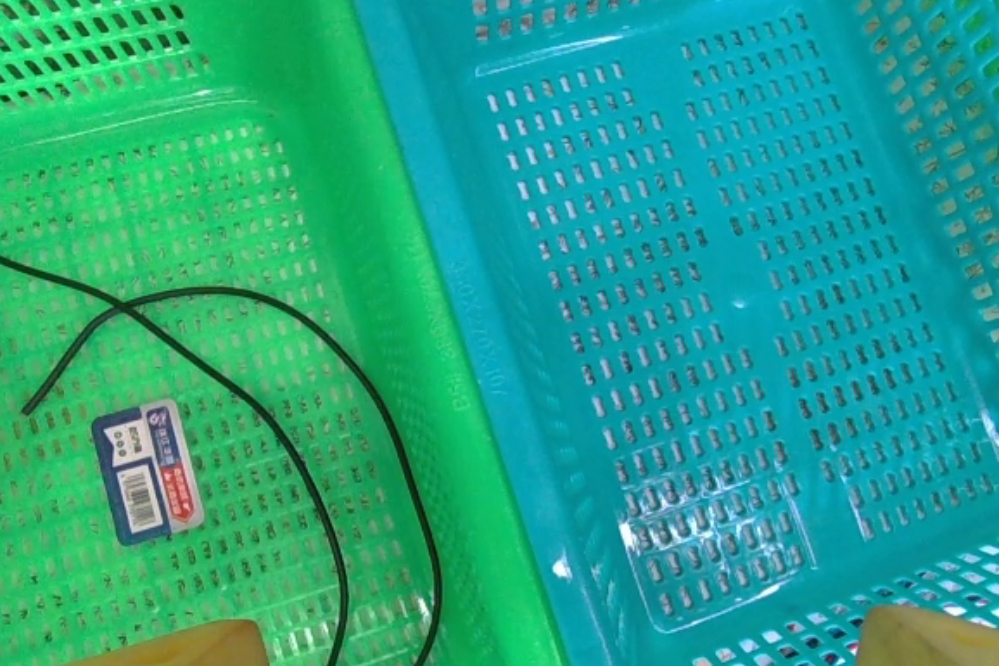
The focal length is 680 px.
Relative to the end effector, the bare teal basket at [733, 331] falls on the right.
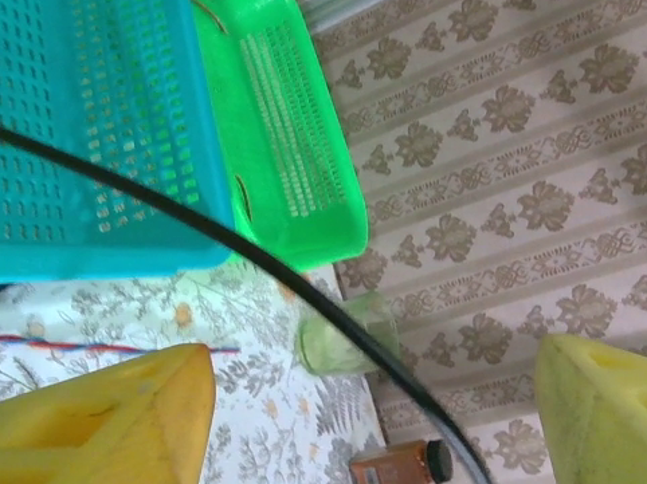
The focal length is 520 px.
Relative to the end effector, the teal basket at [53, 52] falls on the left.
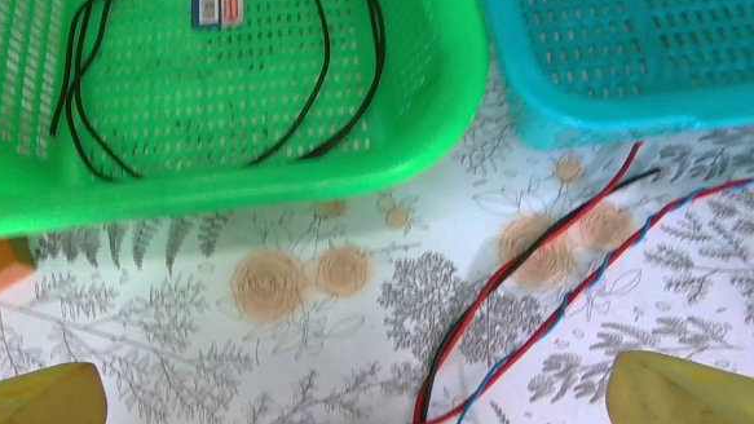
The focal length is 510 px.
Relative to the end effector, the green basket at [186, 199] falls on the left.
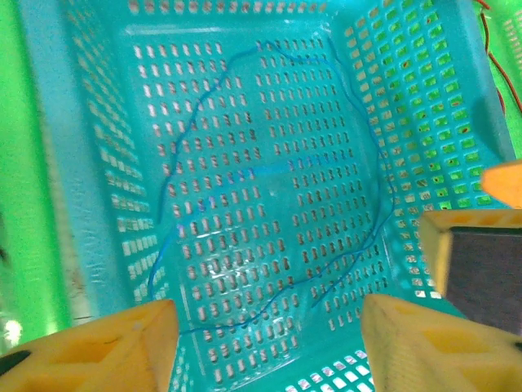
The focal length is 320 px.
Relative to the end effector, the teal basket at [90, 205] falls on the left.
